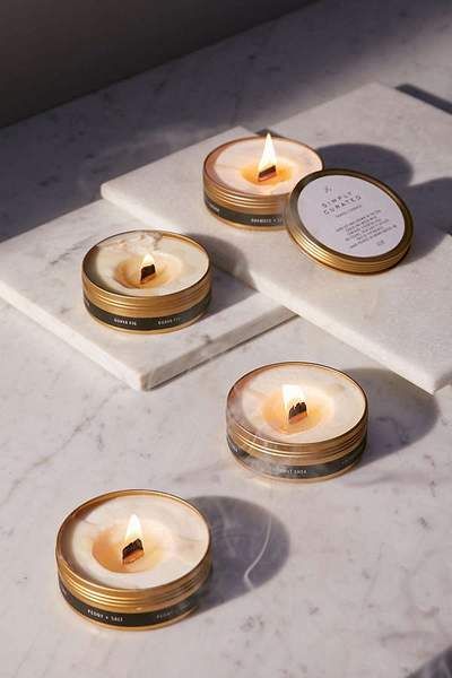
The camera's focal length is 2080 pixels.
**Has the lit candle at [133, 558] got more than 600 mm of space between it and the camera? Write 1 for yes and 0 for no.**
1

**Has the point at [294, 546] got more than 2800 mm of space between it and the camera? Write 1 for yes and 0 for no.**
0

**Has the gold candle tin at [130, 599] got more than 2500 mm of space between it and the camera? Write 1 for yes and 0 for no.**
0

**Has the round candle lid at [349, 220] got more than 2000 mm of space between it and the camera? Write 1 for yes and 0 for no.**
0

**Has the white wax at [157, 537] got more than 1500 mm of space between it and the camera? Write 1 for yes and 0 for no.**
0

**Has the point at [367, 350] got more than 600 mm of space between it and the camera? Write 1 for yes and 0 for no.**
1

